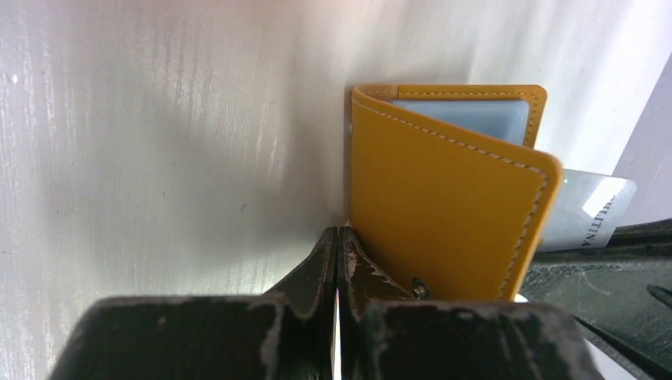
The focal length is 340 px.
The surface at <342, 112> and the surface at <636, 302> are 4.3in apart.
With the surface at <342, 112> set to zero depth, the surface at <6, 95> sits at -2.3in.
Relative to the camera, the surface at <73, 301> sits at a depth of 3.7in.
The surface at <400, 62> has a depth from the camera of 5.5in.
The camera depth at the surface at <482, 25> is 6.4in.
